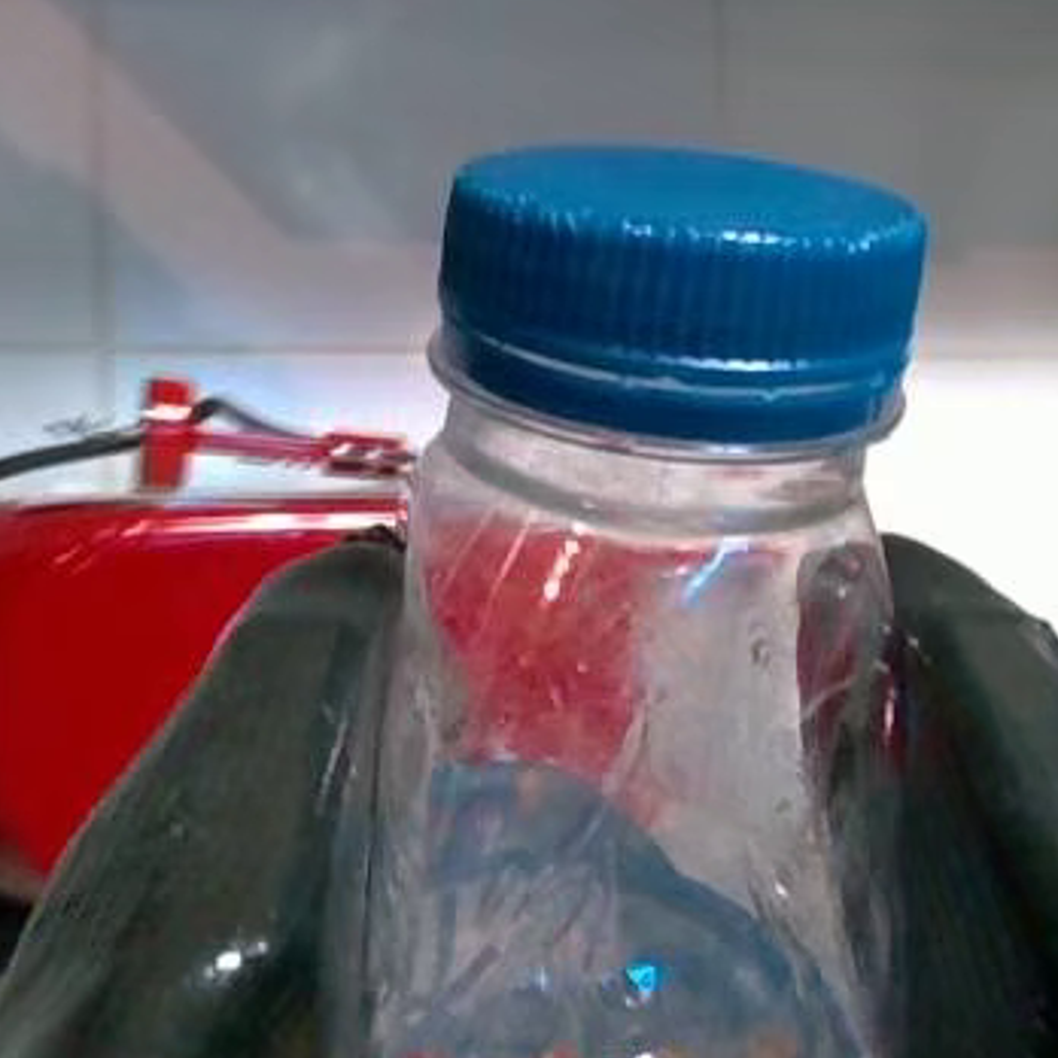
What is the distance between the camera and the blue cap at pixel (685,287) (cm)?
6.5 cm.
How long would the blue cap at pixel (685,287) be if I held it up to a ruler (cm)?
2.9 cm.
